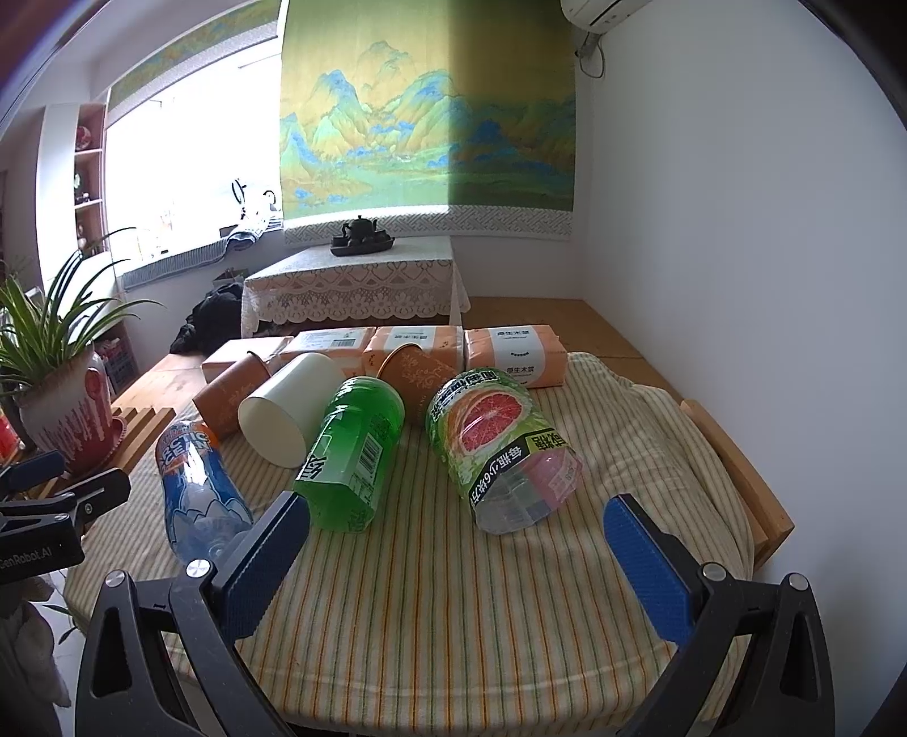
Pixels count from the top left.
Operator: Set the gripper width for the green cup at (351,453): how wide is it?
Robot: approximately 0.058 meters
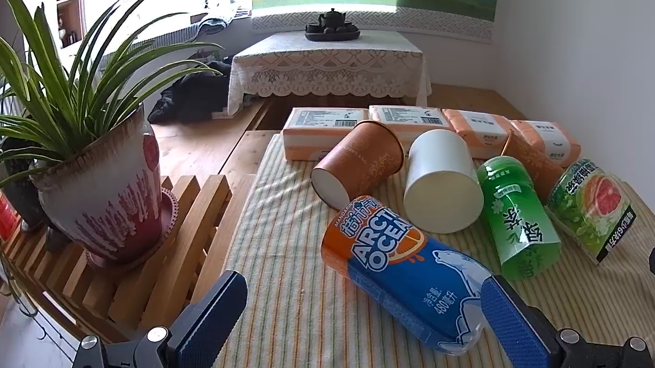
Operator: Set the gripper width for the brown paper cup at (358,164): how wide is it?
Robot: approximately 0.059 meters
